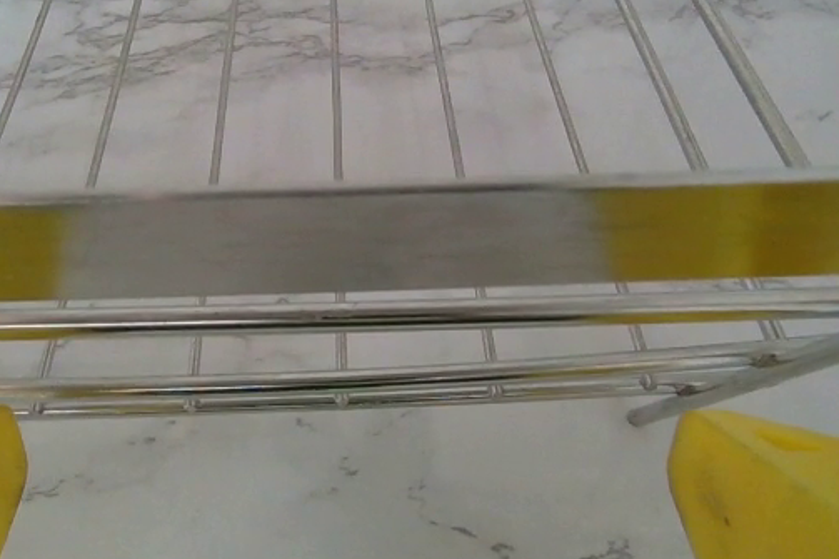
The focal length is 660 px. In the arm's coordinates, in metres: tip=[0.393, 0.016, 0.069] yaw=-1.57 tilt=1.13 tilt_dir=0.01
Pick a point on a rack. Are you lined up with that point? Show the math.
Rack: at (526, 271)
Going straight down, the gripper lands at: (351, 536)
Gap right in the picture ≈ 0.021 m
Gap up in the picture ≈ 0.009 m
Picture right, in the arm's axes = (cos(yaw), sin(yaw)) = (cos(-1.57), sin(-1.57)) = (0.001, -1.000)
Picture up, in the arm's axes = (-sin(yaw), cos(yaw)) = (1.000, 0.001)
Move = gap right · picture right + gap up · picture up = 0.021 · (0.001, -1.000) + 0.009 · (1.000, 0.001) = (0.009, -0.021) m
Goal = tip + move = (0.393, 0.016) + (0.009, -0.021) = (0.402, -0.005) m
Length of the move = √(0.009² + (-0.021)²) = 0.023 m
Lined up (within 0.02 m)? 0.023 ≥ 0.02, so no
